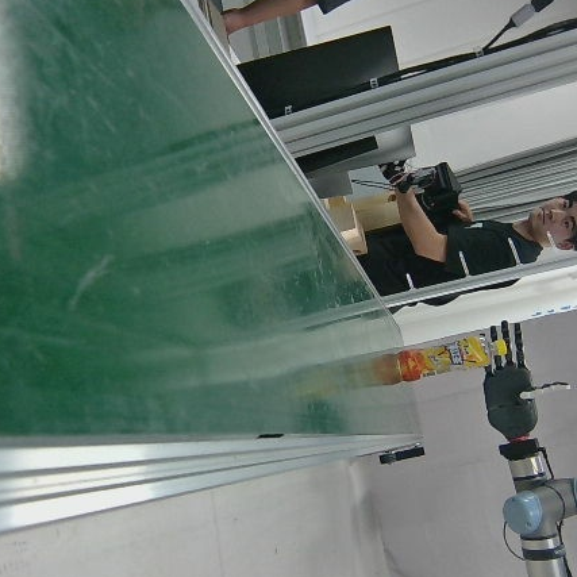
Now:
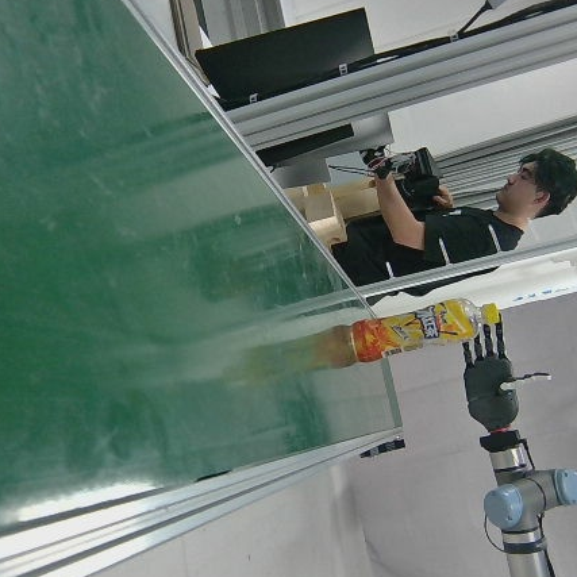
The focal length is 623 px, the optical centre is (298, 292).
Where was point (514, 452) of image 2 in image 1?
[533, 460]
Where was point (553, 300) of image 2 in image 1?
[573, 312]
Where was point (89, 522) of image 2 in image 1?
[187, 445]
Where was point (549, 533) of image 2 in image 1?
[567, 543]
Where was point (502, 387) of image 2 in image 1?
[521, 396]
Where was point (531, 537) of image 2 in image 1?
[550, 543]
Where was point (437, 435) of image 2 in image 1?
[455, 445]
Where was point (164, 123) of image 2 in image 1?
[225, 127]
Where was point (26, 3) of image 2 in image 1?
[131, 22]
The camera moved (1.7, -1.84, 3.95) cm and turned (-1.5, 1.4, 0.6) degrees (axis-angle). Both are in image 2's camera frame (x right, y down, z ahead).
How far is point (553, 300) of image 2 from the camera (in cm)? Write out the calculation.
Same point in image 1: (573, 312)
Lens distortion: small
Corrected for the turn = (573, 312) rotated by (1.5, -1.4, -0.6) degrees = (555, 293)
Parallax in y = 293 - 300 = -7 px, too small to triangulate
Depth ≈ 174.1 cm
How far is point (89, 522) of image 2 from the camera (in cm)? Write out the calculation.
Same point in image 1: (187, 445)
Lens distortion: small
Corrected for the turn = (187, 445) rotated by (1.5, -1.4, -0.6) degrees = (173, 430)
Parallax in y = 430 - 522 = -92 px
Pixels from centre = 430 - 292 = 138 px
Depth = (focal length · move down - pixels from centre · move ahead) / parallax = (623 · (-1.84) - 138 · 3.95) / (-92) = (-1146.32 - 545.1) / (-92) = -1691.42 / (-92) = 18.4 cm
